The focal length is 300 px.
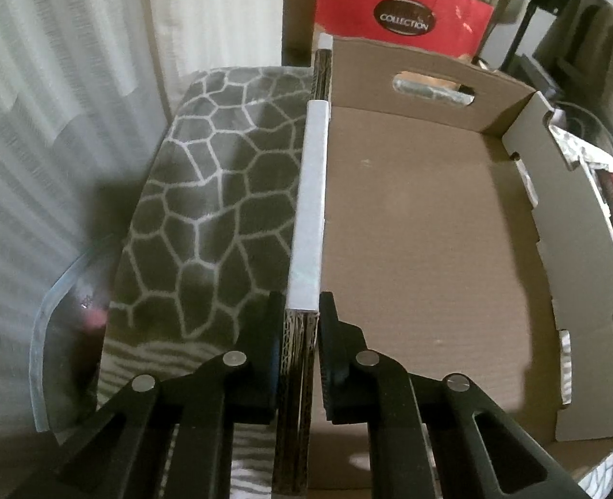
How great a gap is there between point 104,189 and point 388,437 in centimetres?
37.4

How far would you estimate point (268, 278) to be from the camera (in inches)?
5.93

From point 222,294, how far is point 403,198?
118mm

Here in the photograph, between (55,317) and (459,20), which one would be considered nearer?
(55,317)

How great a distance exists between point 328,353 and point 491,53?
46.88 inches

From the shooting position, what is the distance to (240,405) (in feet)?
0.22

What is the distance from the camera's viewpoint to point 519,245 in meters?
0.16

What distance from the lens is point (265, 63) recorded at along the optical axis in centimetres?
37.1

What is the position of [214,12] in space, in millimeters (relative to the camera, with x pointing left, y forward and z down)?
(96, 227, -247)

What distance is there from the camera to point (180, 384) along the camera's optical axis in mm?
71

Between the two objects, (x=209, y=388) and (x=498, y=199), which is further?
(x=498, y=199)

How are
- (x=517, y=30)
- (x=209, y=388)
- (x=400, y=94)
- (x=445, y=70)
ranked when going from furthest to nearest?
(x=517, y=30) > (x=400, y=94) > (x=445, y=70) > (x=209, y=388)

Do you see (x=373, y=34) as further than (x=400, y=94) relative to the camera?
Yes

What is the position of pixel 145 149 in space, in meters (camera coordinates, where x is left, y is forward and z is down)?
(0.181, 0.284, -0.110)

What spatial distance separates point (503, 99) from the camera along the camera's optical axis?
17.2 cm

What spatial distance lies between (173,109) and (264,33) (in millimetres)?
190

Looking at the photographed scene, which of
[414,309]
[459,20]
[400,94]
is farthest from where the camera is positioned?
[459,20]

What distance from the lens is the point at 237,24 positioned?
0.28 meters

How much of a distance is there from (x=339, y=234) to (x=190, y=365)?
103mm

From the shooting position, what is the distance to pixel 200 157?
0.18 meters

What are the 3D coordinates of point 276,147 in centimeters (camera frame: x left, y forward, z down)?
(2.0, 18.8, -6.7)

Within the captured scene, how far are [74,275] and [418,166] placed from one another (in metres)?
0.41

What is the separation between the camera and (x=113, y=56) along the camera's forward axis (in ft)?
0.57
